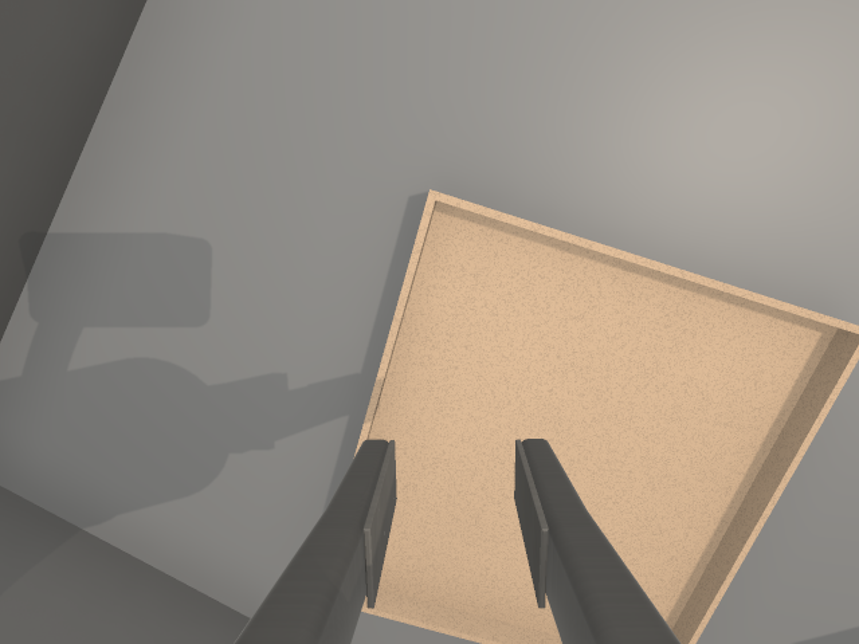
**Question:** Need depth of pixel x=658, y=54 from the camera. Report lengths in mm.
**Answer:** 183

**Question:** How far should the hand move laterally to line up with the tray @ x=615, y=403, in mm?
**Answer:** right 78

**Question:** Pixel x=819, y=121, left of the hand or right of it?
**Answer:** right

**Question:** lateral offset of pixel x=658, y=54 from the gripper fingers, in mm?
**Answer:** right 82

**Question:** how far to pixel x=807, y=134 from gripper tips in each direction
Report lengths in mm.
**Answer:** right 147, up 100 and forward 94

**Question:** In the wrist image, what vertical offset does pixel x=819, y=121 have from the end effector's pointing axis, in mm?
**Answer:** up 105

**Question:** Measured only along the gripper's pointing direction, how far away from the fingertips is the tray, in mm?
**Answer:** 98

